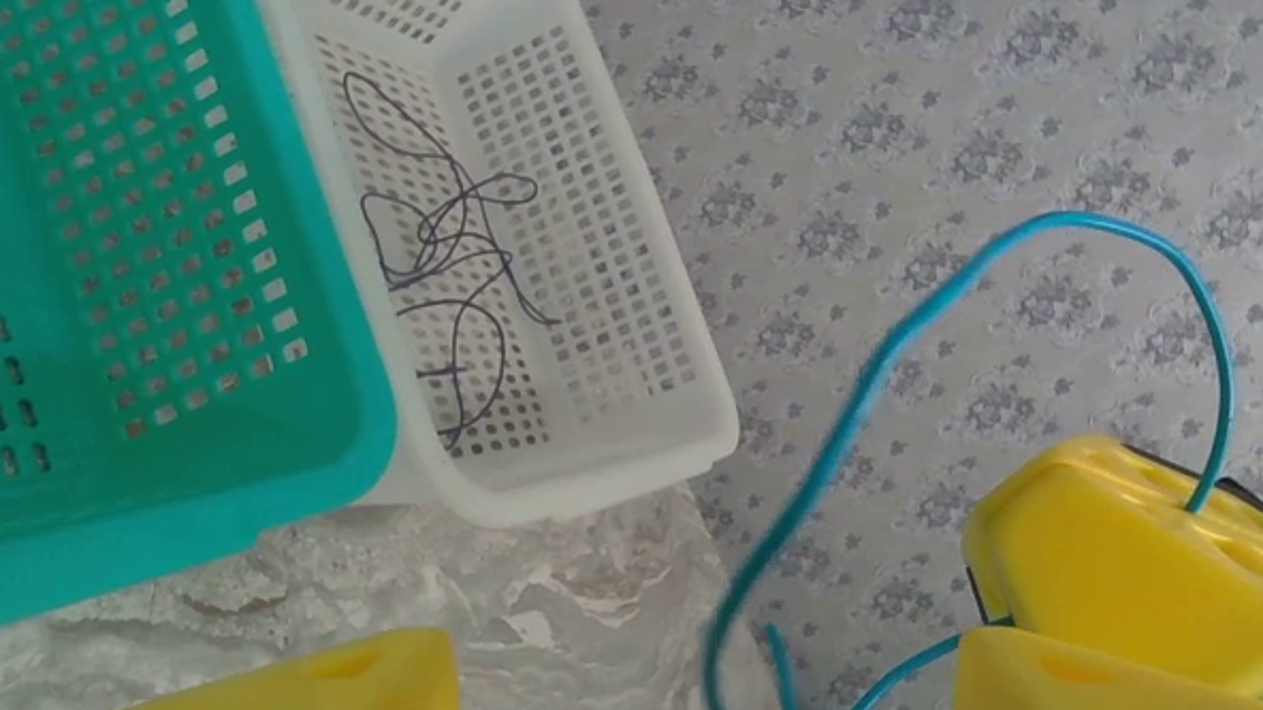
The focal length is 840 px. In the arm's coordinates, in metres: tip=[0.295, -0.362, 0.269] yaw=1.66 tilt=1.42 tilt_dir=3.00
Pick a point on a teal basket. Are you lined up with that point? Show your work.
Teal basket: at (197, 399)
Where the gripper would land, going straight down: below the image
Gap right in the image ≈ -0.007 m
Gap up in the image ≈ 0.150 m
Image right, in the arm's axes = (cos(yaw), sin(yaw)) = (cos(1.66), sin(1.66)) = (-0.089, 0.996)
Image up, in the arm's axes = (-sin(yaw), cos(yaw)) = (-0.996, -0.089)
Move = gap right · image right + gap up · image up = -0.007 · (-0.089, 0.996) + 0.150 · (-0.996, -0.089) = (-0.149, -0.020) m
New position = tip + move = (0.295, -0.362) + (-0.149, -0.020) = (0.146, -0.382) m
Length of the move = √((-0.149)² + (-0.020)²) = 0.150 m
Lined up (within 0.02 m)? 0.150 ≥ 0.02, so no
